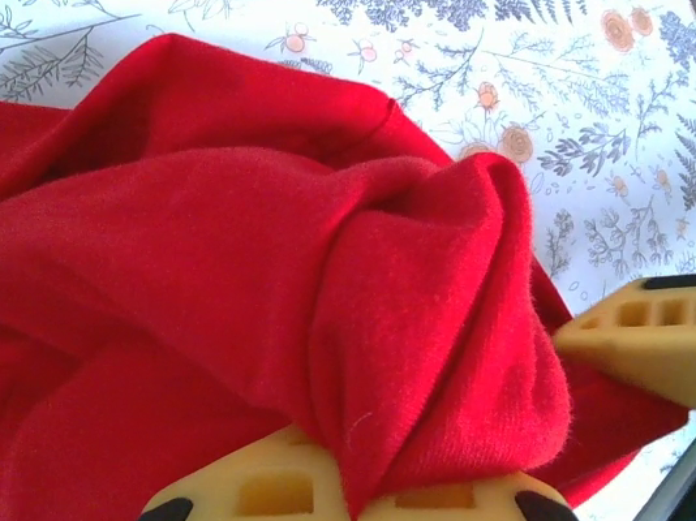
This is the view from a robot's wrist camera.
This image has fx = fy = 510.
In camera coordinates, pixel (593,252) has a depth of 14 in.
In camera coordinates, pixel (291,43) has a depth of 11 in.
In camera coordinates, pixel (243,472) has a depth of 3 in.
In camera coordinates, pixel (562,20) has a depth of 16 in.
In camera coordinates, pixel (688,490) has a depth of 14 in.
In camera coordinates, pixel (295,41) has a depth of 11 in.
